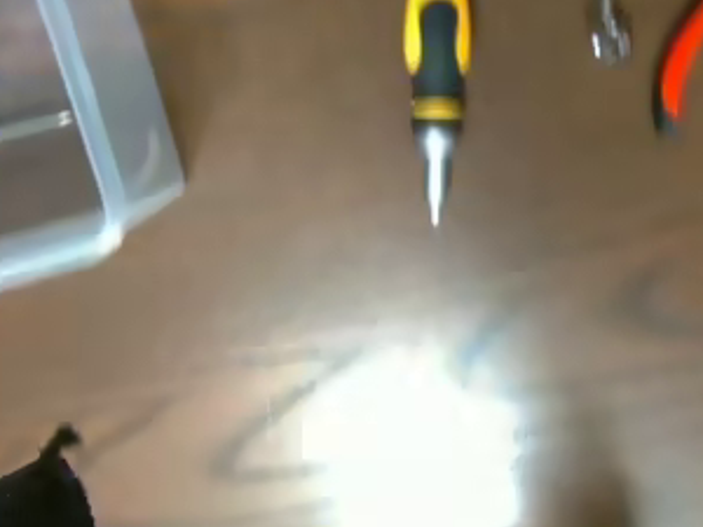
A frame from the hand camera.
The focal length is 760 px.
Question: How far off is the yellow-handled screwdriver seen at (x=434, y=45) from whoever took this picture?
A: 33.2 centimetres
B: 21.2 centimetres
Answer: A

Question: What's the camera depth reading for the surface at (x=535, y=104)?
A: 35.7 centimetres
B: 66.1 centimetres
Answer: A

Question: does the surface at (x=394, y=172) sit further than 20 centimetres away from the lens
A: Yes
B: No
Answer: A

